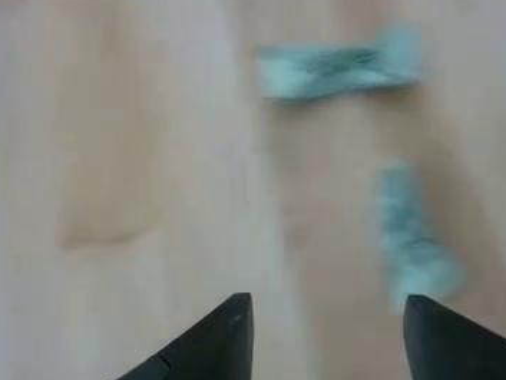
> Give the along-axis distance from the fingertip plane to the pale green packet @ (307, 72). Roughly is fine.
0.10 meters
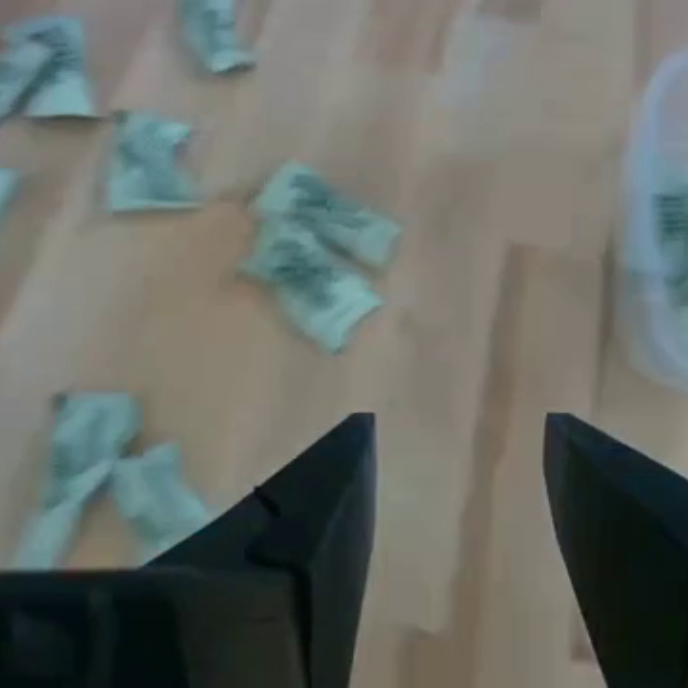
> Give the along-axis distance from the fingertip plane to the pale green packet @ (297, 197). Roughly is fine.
0.16 meters
